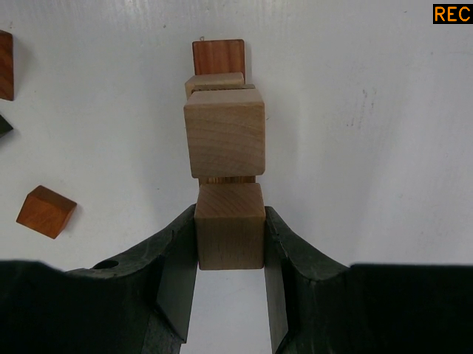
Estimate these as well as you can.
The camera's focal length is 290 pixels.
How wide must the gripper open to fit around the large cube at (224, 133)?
2.9 cm

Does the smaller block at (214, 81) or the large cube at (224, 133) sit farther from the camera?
Farther: the smaller block

